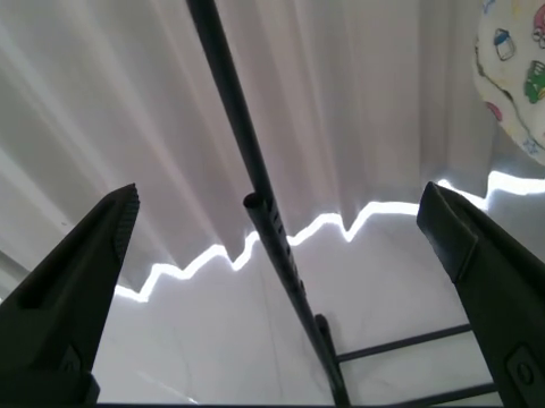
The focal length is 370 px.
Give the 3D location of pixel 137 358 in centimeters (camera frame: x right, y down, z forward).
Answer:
(-40.6, 46.8, 108.5)

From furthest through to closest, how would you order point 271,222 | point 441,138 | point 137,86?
point 441,138, point 137,86, point 271,222

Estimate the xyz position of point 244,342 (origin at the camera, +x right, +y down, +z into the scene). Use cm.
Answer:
(-8.2, 40.1, 105.9)

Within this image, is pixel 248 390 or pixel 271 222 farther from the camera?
pixel 248 390

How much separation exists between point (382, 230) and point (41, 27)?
1.05 m

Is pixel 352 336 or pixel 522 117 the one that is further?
pixel 352 336

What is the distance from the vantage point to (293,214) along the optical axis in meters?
1.27

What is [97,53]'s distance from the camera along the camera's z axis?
814 mm

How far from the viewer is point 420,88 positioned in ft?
3.48

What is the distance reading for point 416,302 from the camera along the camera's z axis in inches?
40.97

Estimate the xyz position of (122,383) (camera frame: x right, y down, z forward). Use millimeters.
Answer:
(-441, 527, 1048)

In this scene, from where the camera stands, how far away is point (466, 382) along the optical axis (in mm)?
895

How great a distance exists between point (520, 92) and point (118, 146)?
0.90 m

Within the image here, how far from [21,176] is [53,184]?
3.34 inches

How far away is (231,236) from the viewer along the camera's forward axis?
1272 millimetres

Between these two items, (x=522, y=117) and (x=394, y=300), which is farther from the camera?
(x=394, y=300)

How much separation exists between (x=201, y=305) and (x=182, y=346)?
0.13 m

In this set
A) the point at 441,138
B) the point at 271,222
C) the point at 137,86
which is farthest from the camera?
the point at 441,138

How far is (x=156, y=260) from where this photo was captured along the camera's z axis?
4.172ft

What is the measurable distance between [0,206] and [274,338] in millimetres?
883

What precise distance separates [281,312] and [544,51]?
0.88 metres

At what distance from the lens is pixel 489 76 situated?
49.9cm

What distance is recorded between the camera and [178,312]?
1.15 metres
